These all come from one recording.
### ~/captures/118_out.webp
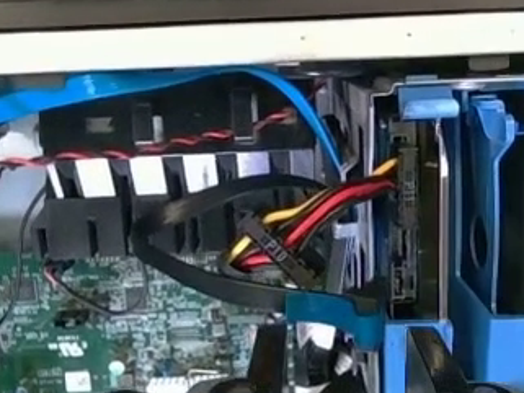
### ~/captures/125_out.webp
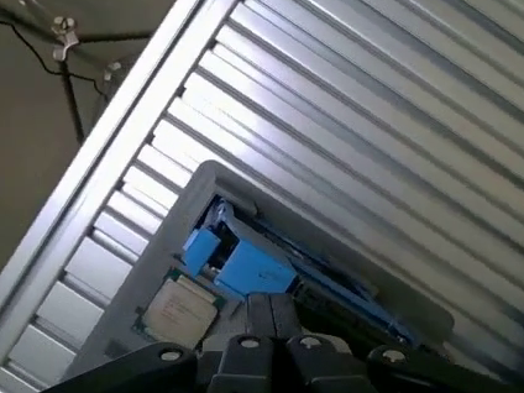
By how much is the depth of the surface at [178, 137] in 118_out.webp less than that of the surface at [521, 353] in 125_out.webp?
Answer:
13 centimeters.
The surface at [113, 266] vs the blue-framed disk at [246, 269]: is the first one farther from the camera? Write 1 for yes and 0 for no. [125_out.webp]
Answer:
1
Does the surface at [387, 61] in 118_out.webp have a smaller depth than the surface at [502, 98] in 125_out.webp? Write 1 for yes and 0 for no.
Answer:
1
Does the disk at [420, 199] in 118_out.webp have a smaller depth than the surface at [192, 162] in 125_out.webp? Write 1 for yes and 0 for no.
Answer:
1
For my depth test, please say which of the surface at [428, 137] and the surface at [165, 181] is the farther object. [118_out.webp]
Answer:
The surface at [165, 181].
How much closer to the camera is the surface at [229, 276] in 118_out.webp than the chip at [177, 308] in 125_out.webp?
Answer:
16 centimeters.
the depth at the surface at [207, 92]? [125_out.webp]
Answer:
Approximately 34 centimeters.
